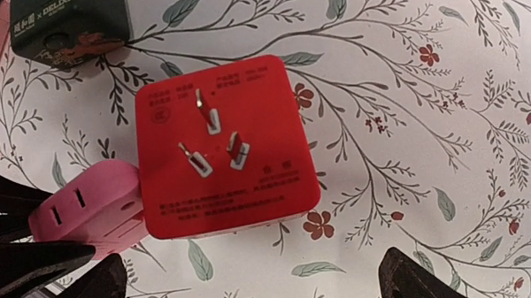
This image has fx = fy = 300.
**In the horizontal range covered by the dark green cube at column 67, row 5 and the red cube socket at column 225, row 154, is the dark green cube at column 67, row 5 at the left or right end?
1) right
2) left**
2

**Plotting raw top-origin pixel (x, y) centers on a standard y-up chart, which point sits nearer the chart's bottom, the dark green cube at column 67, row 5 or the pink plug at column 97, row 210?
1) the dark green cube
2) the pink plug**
1

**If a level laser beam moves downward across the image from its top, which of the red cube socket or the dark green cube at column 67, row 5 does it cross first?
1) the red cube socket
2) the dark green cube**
2

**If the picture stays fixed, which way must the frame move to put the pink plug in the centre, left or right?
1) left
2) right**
1

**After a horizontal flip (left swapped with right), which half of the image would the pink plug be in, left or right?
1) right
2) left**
1

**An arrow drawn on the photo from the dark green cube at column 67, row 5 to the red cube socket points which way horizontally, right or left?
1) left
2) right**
2

